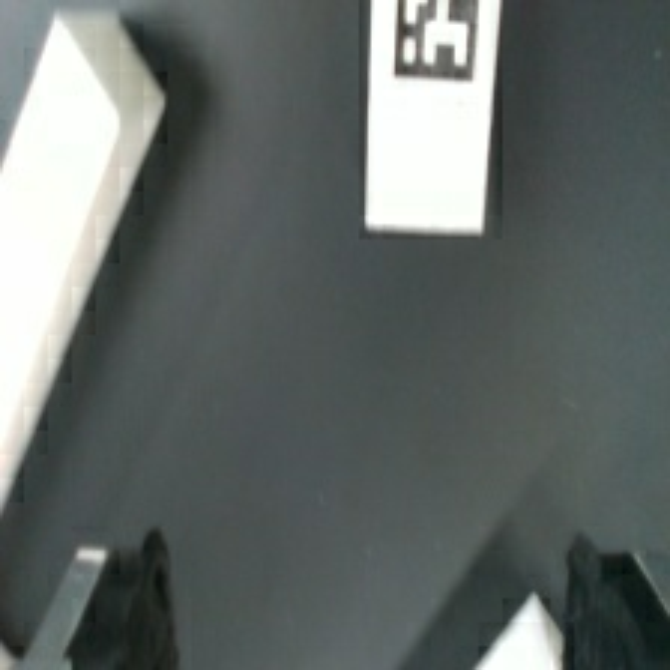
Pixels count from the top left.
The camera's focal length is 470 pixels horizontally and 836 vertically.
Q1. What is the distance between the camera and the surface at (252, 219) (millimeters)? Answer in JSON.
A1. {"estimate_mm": 155}

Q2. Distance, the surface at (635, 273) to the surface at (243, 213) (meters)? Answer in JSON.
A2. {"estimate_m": 0.126}

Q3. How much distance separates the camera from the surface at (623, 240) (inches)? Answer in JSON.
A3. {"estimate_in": 5.9}

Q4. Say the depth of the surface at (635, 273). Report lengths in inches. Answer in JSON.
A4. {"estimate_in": 6.0}

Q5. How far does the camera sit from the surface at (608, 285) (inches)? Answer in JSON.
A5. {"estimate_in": 6.0}

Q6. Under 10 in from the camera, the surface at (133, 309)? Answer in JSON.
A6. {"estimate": true}

